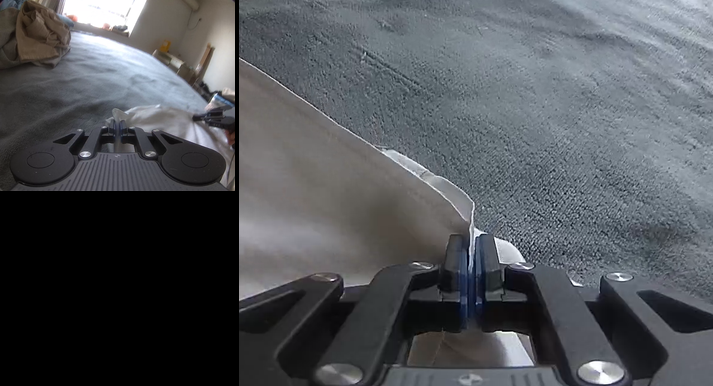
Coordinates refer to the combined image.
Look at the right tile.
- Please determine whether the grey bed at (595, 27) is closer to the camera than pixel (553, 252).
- No.
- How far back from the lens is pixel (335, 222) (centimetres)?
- 15.6 cm.
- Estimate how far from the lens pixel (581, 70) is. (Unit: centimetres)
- 30.5 cm.
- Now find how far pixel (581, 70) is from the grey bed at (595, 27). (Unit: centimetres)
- 7.7 cm.
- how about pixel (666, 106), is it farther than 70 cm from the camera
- No.
